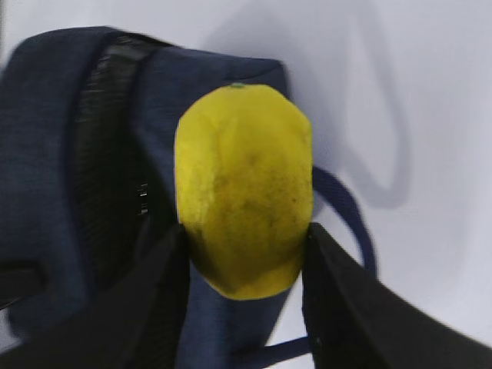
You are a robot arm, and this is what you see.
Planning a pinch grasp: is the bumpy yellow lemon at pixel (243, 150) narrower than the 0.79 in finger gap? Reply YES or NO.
NO
